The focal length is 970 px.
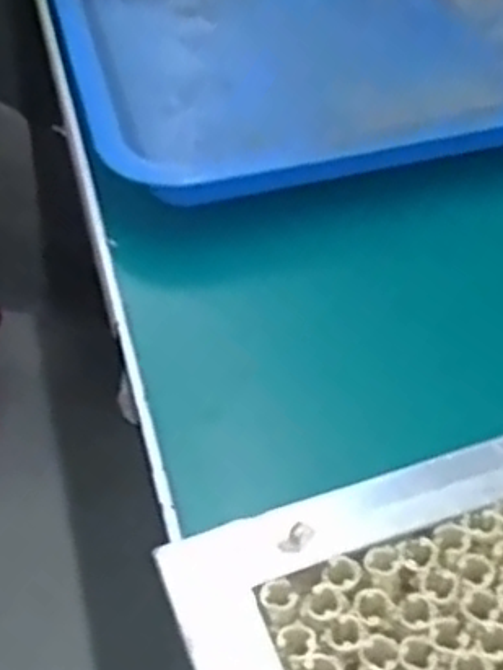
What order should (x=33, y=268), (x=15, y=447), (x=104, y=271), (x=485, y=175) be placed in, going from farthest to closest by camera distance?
(x=15, y=447)
(x=33, y=268)
(x=485, y=175)
(x=104, y=271)

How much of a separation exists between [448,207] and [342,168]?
0.084 metres

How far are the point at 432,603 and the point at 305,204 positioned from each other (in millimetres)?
305

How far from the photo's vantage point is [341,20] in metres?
0.706

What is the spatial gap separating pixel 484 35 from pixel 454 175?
0.443 feet

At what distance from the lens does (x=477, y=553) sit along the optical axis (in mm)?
364

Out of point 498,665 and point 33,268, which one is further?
point 33,268

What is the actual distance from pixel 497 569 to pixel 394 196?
296 millimetres

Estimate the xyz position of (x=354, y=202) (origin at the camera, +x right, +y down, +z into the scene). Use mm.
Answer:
(63, -80, 600)

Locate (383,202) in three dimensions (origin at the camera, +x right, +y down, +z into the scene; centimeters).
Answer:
(8.1, -8.1, 60.0)

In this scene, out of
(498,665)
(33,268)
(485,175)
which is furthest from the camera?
(33,268)

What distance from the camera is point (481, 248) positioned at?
605 millimetres

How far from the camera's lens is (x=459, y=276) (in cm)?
61.0

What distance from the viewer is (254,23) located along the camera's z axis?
0.703 meters

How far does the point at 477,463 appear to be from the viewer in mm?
394

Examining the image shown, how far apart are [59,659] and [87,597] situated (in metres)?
0.081

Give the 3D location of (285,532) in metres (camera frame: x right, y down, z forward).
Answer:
(0.013, 0.077, 0.376)

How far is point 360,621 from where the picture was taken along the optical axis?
0.346 meters

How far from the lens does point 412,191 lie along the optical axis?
598mm

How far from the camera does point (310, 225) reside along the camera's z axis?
1.977 ft

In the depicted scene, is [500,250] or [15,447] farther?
[15,447]

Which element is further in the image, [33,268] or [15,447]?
[15,447]

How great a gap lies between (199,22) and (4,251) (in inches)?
17.70
